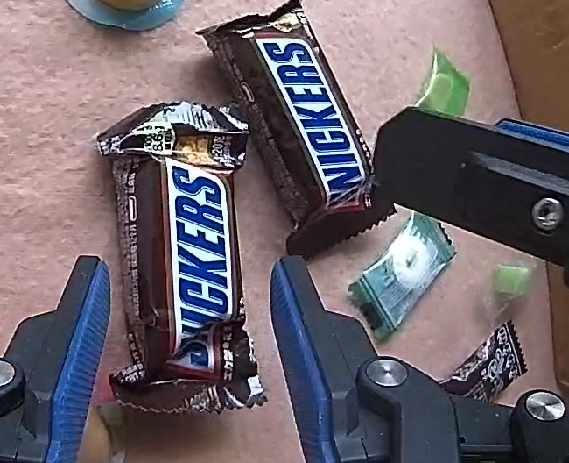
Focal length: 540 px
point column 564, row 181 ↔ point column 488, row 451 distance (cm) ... 4
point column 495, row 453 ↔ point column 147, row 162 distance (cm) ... 10
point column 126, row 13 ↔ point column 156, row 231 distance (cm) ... 7
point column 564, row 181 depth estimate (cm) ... 8
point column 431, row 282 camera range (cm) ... 20
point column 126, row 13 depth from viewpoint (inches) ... 6
